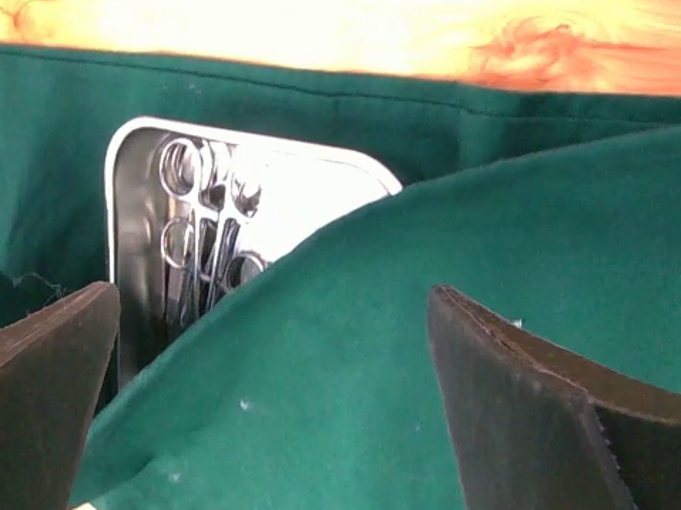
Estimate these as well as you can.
What's the fingertip-to-target distance if the target is the green cloth at (279,445)?
a. 23.1 cm b. 14.4 cm
b
